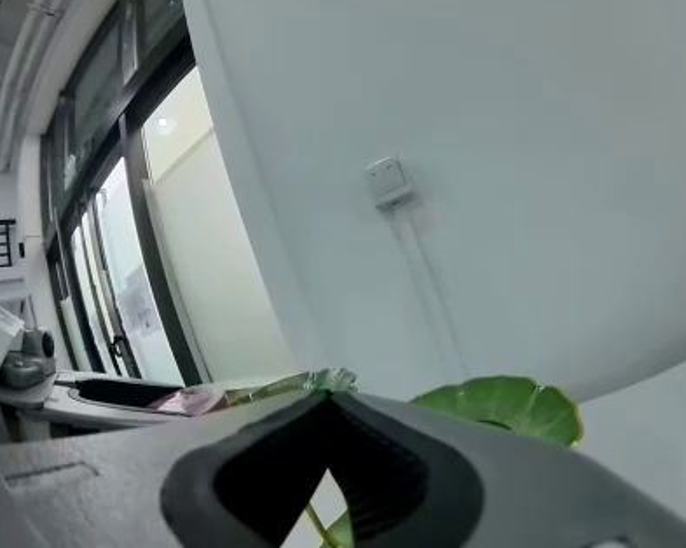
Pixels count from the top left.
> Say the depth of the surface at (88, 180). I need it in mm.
1508 mm.
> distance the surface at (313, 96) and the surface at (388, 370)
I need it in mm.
Best guess: 664 mm.
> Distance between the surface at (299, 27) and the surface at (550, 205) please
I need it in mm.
It's about 738 mm.
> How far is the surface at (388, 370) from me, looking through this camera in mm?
It's 575 mm away.
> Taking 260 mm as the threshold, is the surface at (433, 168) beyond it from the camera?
yes
